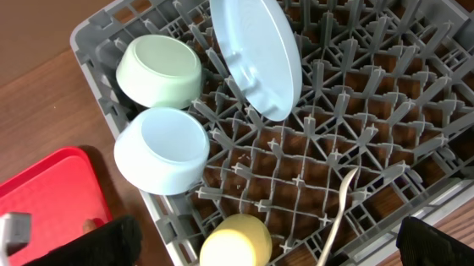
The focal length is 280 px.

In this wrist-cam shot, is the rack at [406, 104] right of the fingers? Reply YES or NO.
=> YES
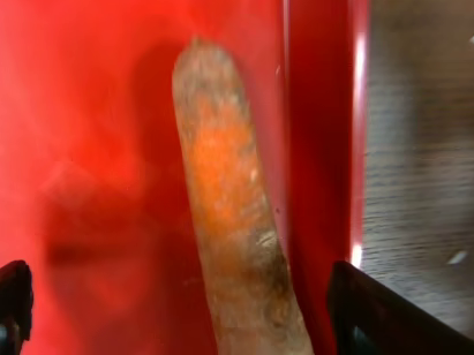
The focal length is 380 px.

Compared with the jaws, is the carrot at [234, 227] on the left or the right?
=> Right
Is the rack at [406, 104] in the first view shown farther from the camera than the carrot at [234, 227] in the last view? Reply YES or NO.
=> YES
